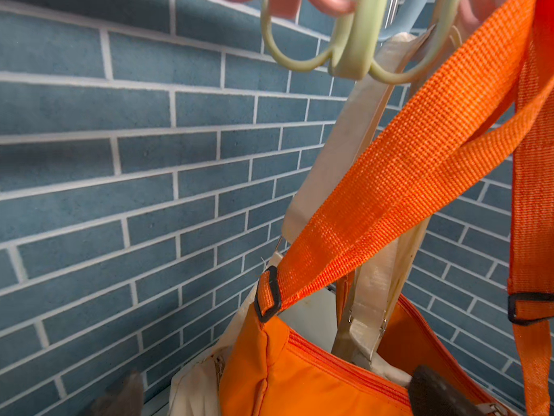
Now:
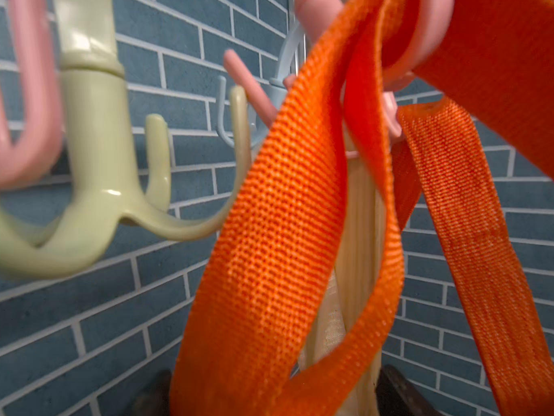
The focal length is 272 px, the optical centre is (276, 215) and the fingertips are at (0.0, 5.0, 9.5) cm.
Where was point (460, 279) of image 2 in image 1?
[519, 175]
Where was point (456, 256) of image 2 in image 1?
[524, 157]
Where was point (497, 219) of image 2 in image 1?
out of view
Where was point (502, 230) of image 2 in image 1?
out of view
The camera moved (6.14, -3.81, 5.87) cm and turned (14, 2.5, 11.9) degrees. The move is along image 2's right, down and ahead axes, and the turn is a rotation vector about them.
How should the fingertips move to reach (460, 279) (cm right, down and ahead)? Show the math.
Match in image 1: (519, 175)
Lens distortion: small, but non-square pixels can throw off triangulation
Depth: about 12.8 cm
Right of the camera: about 8.7 cm
Down from the camera: about 2.8 cm
Offset = (right, down, depth) - fingertips = (8.7, 2.8, 12.8) - (0.0, 5.0, 9.5) = (8.7, -2.2, 3.3) cm
Between the fingers? no
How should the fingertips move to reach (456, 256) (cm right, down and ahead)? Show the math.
Match in image 1: (524, 157)
Lens distortion: small, but non-square pixels can throw off triangulation
Depth: about 12.7 cm
Right of the camera = (x - centre x) * depth / focal length = (456 - 276) * 12.7 / 272 = 8.4 cm
Down from the camera = (y - centre y) * depth / focal length = (256 - 215) * 12.7 / 272 = 1.9 cm
Offset = (right, down, depth) - fingertips = (8.4, 1.9, 12.7) - (0.0, 5.0, 9.5) = (8.4, -3.1, 3.2) cm
Between the fingers? no
